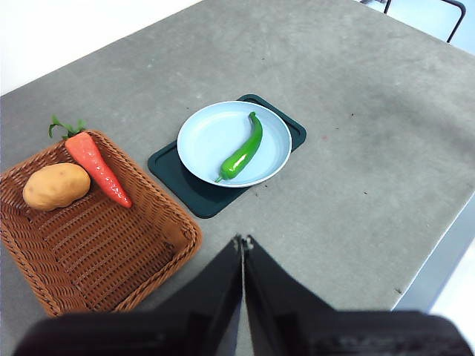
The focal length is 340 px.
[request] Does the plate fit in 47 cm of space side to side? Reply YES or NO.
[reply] YES
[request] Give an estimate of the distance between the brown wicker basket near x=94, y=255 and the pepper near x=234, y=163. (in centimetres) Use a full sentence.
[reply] Taking depth into account, the brown wicker basket near x=94, y=255 and the pepper near x=234, y=163 are 25.4 cm apart.
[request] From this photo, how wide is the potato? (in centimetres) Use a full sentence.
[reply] The physical width of the potato comes out to 6.1 cm.
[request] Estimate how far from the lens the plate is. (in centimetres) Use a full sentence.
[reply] Looking through the camera, the plate is about 64.0 cm away.
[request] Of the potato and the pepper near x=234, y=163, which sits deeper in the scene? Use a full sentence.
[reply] Of the potato and the pepper near x=234, y=163, the one farther from the camera is the pepper.
